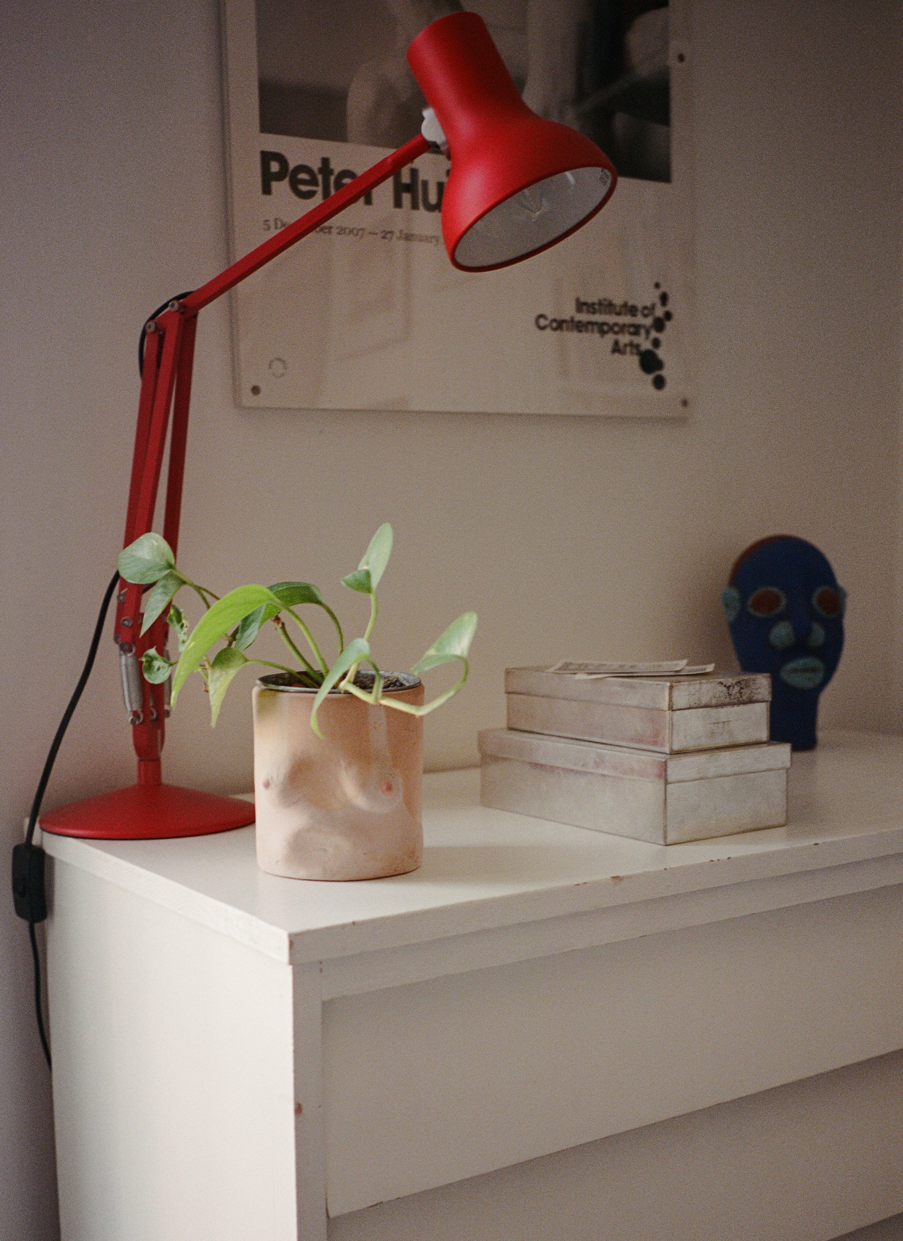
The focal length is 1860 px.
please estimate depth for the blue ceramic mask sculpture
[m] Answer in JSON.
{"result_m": 1.58}

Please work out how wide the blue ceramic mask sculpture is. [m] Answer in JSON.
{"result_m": 0.09}

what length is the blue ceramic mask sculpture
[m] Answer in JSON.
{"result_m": 0.18}

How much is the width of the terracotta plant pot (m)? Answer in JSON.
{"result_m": 0.10}

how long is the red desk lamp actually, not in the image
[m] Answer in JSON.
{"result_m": 0.58}

